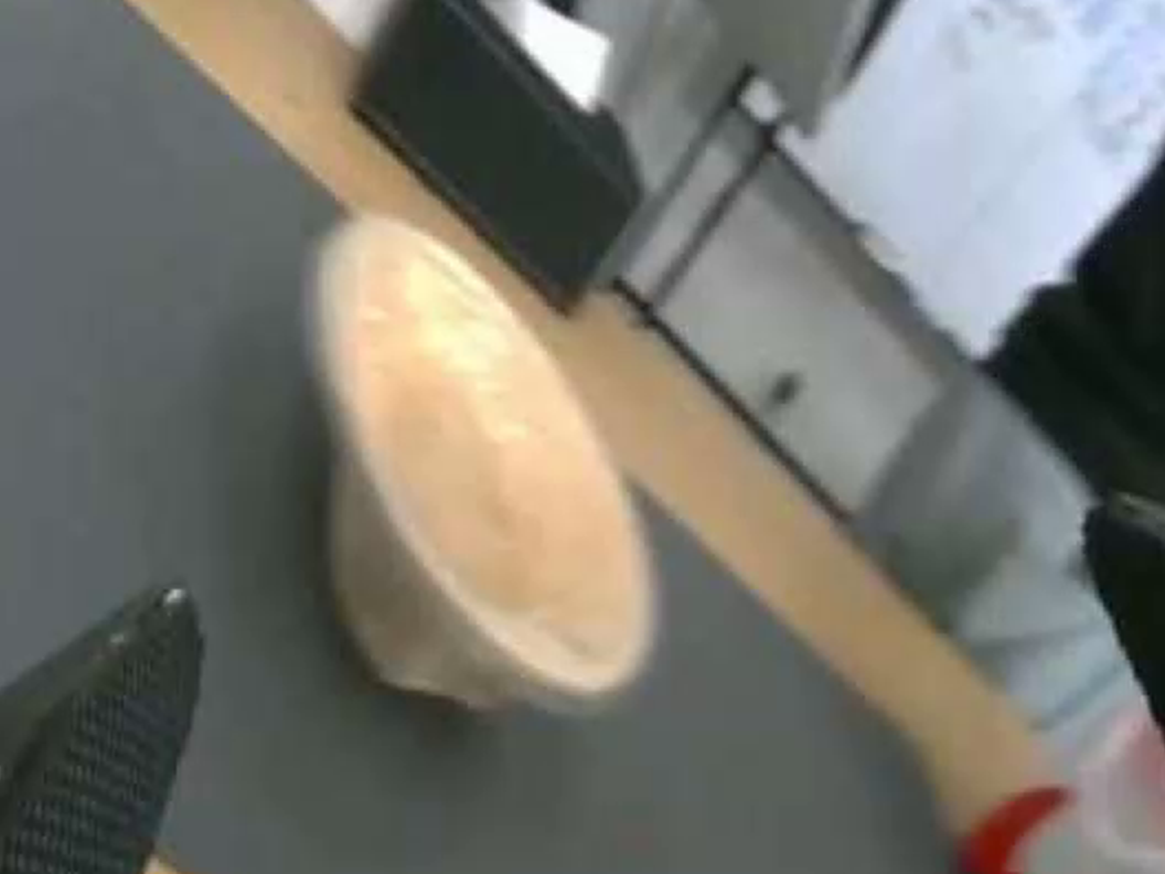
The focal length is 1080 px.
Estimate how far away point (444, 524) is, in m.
0.449
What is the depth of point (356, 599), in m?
0.378
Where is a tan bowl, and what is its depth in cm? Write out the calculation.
Location: (493, 557)
Opposite edges: (468, 266), (503, 699)
Apparent size = √((503 - 468)² + (699 - 266)²) = 434 px
True size ≈ 18.0 cm
Depth = focal length · true size / apparent size = 1080 · 18.0 / 434 = 44.8 cm
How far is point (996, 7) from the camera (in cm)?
267.0
